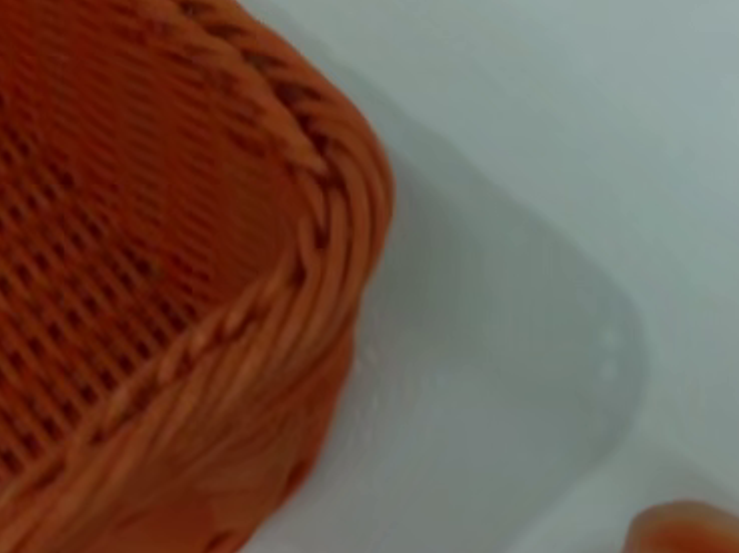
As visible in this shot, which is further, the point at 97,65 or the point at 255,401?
the point at 97,65

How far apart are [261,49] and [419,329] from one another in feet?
0.29

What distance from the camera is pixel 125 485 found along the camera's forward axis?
0.596ft

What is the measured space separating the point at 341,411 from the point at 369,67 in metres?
0.11

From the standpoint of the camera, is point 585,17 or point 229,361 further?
point 585,17

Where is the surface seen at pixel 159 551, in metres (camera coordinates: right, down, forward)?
(-0.040, 0.052, 0.234)

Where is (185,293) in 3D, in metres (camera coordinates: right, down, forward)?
(-0.046, 0.004, 0.307)

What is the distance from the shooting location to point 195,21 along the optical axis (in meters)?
0.24

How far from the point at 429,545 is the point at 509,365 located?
0.152 ft

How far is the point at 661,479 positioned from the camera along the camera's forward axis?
0.25 meters

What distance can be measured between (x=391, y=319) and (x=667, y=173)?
0.08 m

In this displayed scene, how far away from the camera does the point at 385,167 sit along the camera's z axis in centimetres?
20.5

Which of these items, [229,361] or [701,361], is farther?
[701,361]

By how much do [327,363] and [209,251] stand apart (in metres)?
0.09

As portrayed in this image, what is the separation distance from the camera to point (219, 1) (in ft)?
0.80

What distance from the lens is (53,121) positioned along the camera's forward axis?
339 mm

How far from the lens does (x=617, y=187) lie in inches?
11.77

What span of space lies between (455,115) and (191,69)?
3.98 inches

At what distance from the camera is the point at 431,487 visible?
26.5cm

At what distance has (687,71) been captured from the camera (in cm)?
31.5

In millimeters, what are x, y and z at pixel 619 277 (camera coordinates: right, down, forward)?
(59, 0, 283)
